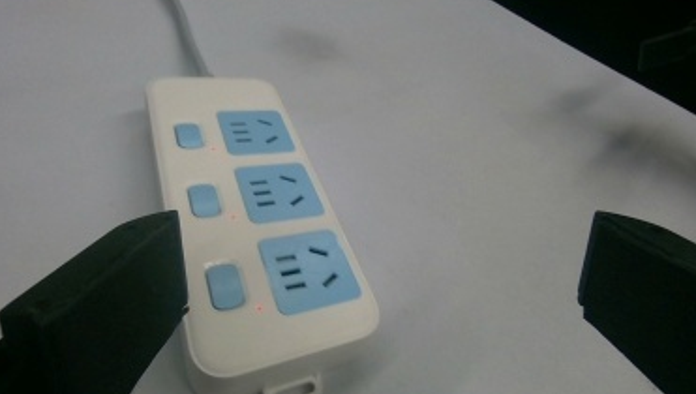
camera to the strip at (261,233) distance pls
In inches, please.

6.5 inches

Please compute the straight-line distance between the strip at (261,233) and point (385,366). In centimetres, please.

7.7 centimetres

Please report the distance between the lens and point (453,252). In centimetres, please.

22.9 centimetres

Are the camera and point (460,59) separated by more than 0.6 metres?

No

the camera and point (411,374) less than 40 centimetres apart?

Yes

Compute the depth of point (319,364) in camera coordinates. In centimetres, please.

14.9 centimetres

